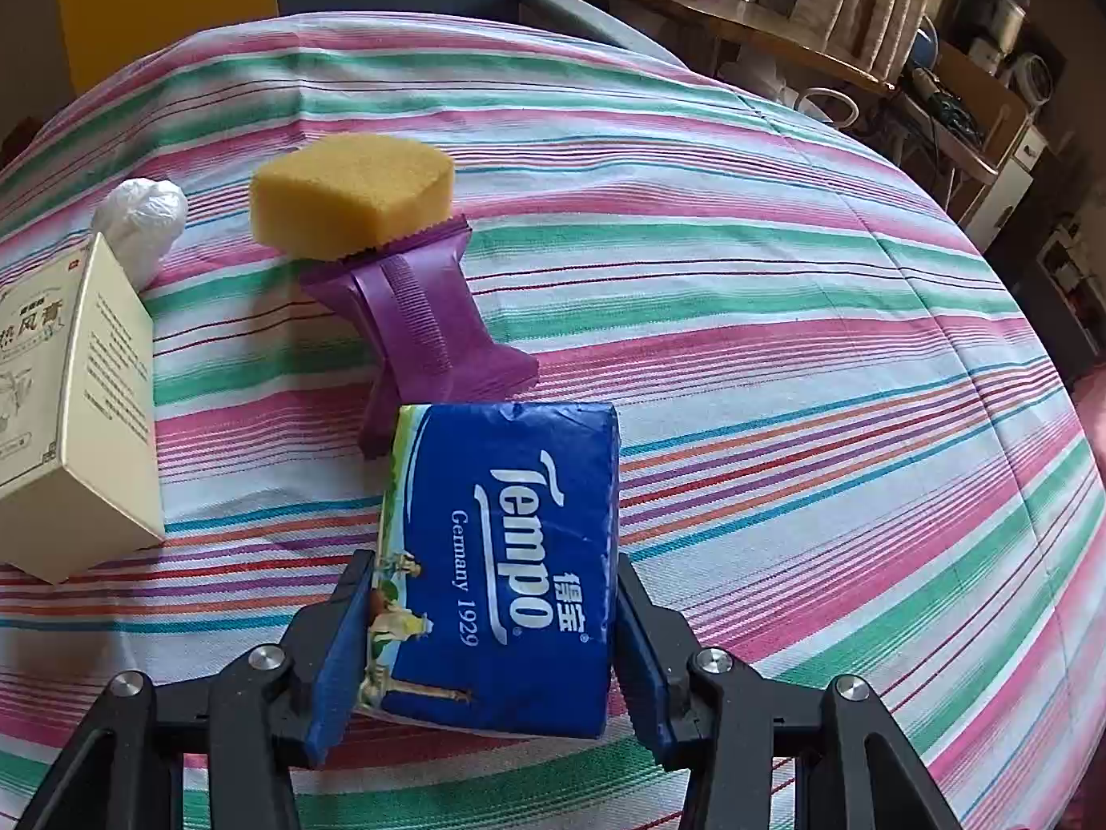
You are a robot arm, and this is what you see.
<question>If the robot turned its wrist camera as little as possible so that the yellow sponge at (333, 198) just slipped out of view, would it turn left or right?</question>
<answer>right</answer>
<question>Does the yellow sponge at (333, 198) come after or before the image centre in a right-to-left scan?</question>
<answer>after</answer>
